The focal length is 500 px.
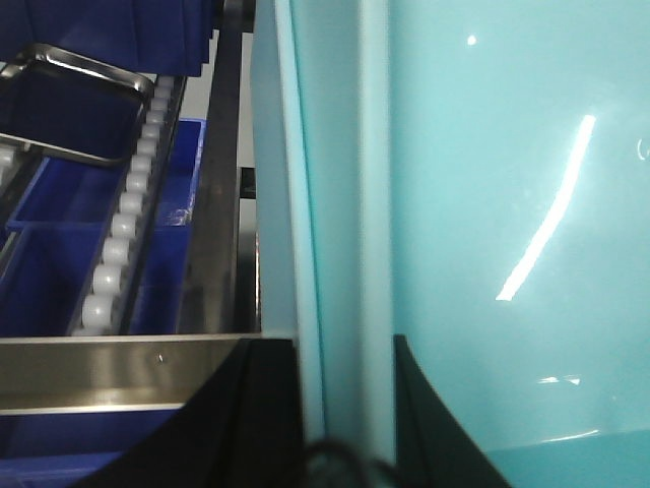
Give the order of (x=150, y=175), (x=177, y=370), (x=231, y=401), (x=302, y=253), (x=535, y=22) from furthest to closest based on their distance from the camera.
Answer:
(x=150, y=175)
(x=177, y=370)
(x=535, y=22)
(x=302, y=253)
(x=231, y=401)

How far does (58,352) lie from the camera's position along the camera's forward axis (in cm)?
36.6

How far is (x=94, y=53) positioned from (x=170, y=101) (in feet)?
0.353

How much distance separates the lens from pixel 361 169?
0.103 meters

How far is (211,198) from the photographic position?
46.8cm

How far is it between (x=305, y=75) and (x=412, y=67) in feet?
0.180

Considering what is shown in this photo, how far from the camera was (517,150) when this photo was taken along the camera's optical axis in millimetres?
180

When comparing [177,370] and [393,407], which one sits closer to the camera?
[393,407]

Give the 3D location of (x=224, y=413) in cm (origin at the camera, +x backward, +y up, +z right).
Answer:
(-8.2, -3.1, -1.4)

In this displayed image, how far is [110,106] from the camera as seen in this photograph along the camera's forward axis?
0.633 metres

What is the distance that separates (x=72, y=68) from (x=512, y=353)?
649mm

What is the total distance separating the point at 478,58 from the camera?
17.6 centimetres

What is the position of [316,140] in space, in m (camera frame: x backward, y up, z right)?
(-0.127, 0.020, 0.001)

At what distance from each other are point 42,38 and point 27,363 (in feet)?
1.480

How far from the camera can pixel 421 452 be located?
73mm

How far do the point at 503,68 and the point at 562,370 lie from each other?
0.111 meters

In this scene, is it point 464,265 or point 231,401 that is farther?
point 464,265

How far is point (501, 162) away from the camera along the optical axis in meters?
0.179

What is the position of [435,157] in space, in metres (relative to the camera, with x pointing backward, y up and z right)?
(-0.179, 0.023, 0.044)

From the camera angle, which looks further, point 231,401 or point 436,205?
point 436,205

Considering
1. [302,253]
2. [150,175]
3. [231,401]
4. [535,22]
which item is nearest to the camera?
[231,401]

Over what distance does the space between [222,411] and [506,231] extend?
130mm

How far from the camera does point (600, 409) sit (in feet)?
0.621
